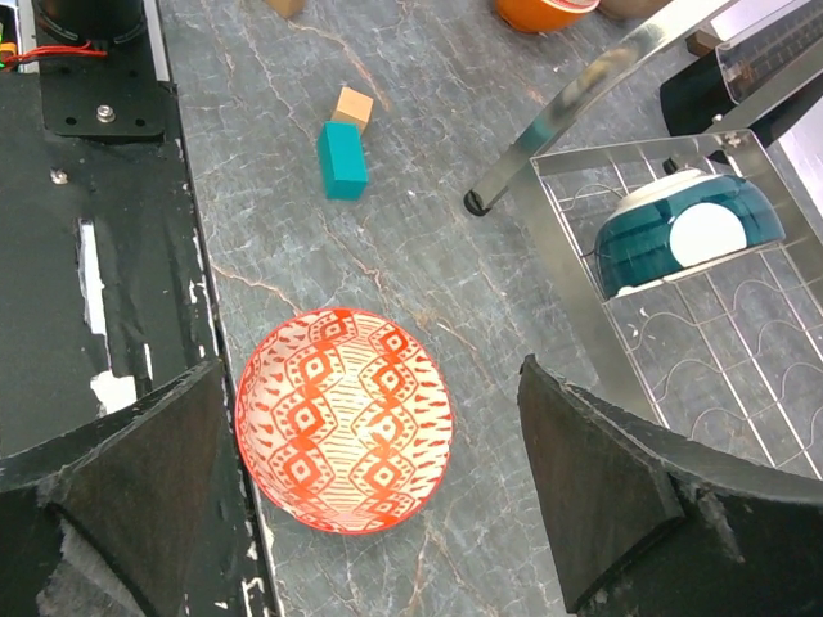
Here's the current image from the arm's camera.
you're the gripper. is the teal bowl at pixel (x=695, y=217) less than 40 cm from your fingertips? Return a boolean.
true
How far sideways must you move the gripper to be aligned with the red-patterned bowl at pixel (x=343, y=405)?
left 1.8 cm
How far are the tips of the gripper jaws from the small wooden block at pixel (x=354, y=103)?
31.4 cm
